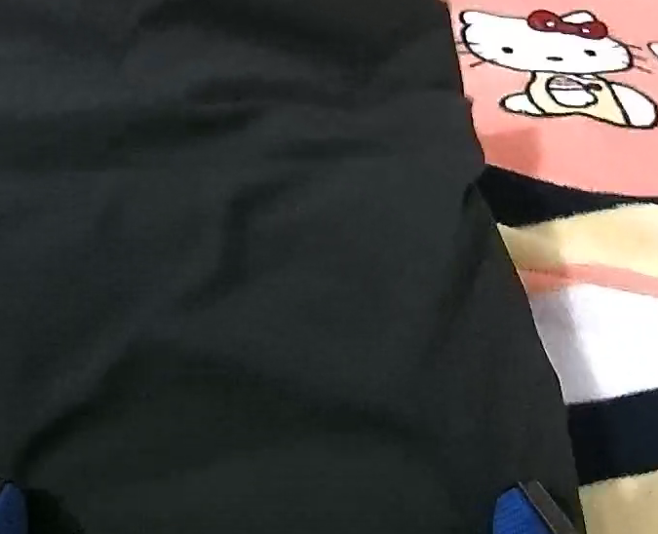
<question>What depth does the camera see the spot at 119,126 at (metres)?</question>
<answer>I'd estimate 0.172 m.</answer>
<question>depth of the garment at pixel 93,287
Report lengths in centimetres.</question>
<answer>14.0 cm, roughly.</answer>
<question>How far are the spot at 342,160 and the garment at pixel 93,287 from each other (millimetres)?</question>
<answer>Estimated: 79 mm.</answer>
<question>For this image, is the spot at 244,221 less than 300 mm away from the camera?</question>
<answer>Yes.</answer>
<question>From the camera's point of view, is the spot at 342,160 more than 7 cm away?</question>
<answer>Yes.</answer>
